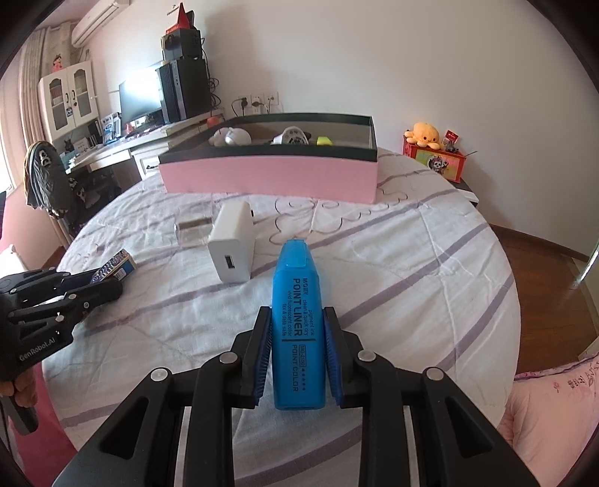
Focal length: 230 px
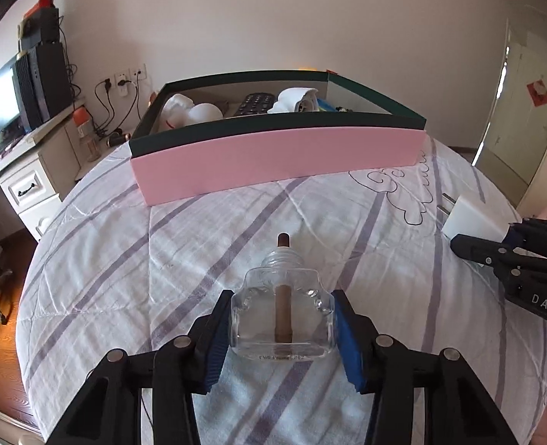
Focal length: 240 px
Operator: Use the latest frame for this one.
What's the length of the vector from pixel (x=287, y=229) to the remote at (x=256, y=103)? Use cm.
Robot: 22.2 cm
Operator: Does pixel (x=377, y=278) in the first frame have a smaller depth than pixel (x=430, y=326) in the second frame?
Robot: nope
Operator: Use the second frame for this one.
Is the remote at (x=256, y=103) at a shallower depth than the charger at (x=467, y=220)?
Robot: nope
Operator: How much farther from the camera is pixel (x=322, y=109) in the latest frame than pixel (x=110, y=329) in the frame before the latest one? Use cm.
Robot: 17.2 cm
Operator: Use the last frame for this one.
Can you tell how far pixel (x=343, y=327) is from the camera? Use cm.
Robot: 8.7 cm
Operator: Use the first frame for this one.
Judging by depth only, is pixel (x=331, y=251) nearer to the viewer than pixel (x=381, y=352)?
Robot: nope
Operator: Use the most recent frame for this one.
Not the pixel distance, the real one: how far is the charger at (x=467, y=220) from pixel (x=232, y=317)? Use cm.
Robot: 17.3 cm
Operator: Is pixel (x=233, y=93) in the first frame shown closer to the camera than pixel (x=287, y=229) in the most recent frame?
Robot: nope
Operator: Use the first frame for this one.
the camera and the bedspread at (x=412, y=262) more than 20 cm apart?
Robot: nope
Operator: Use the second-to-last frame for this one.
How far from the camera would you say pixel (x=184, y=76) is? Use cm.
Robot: 83.1 cm
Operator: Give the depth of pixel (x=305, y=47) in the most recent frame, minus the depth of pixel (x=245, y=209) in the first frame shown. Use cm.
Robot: 89.3 cm
